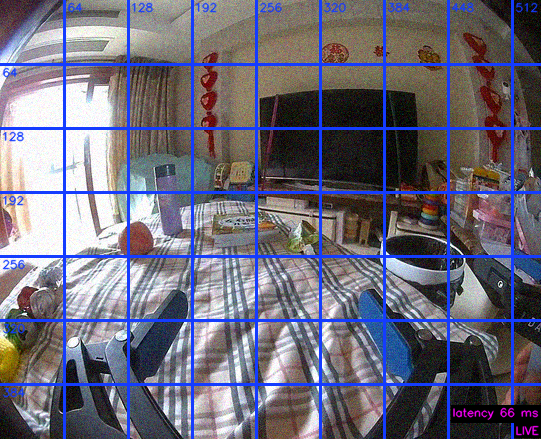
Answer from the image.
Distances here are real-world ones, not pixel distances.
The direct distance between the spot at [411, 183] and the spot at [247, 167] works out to 51.3 in.
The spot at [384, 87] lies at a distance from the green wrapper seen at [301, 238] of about 61.6 in.
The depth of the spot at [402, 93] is 37.6 in.
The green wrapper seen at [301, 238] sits 17.1 in from the camera.
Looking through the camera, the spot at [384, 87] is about 45.5 in away.
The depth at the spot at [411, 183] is 44.7 in.
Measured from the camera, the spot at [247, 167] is 67.8 in away.
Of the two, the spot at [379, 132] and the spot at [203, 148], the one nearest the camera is the spot at [379, 132].
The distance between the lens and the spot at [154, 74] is 69.3 in.
